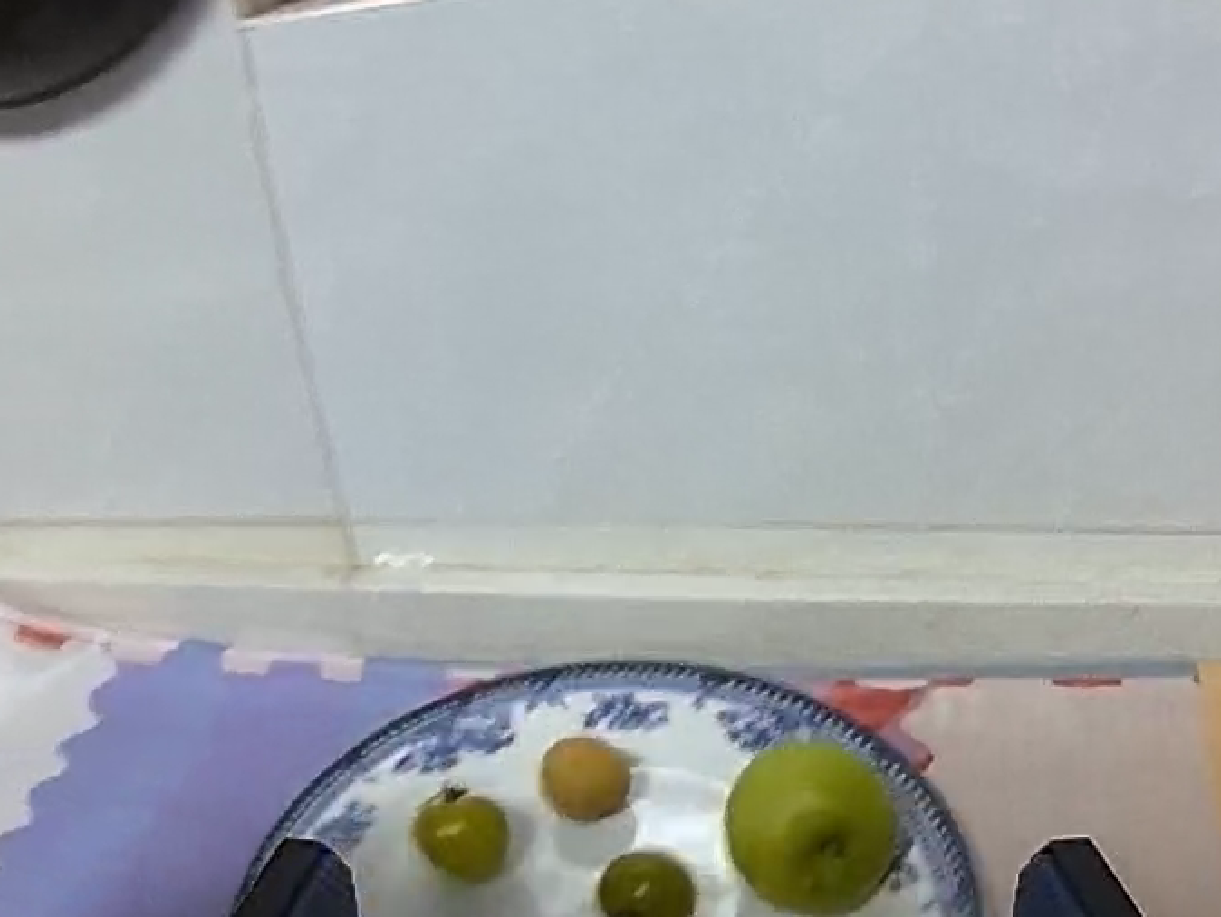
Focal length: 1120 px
Question: How far is the green apple near [814, 825] from where the picture was taken, in centimetres? No need to be exact.
Answer: 29 cm.

Question: What's the actual width across the green apple near [814, 825], in centimetres? No need to be exact.
Answer: 5 cm.

